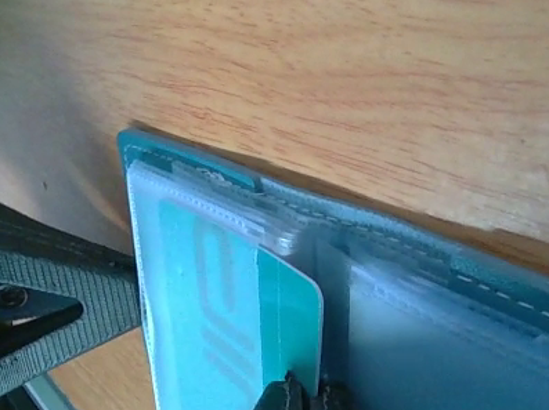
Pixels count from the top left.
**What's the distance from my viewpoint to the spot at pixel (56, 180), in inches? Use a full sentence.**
The spot at pixel (56, 180) lies at roughly 8.0 in from the camera.

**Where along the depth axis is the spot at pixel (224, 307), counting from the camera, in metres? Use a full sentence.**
The spot at pixel (224, 307) appears at a camera distance of 0.114 m.

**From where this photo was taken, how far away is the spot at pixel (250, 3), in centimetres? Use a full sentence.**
The spot at pixel (250, 3) is at a depth of 9.7 cm.

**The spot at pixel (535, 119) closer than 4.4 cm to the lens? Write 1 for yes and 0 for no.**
0

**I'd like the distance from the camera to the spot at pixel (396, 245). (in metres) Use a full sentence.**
Measured from the camera, the spot at pixel (396, 245) is 0.083 m away.

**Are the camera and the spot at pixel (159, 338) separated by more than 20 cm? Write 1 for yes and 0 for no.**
0

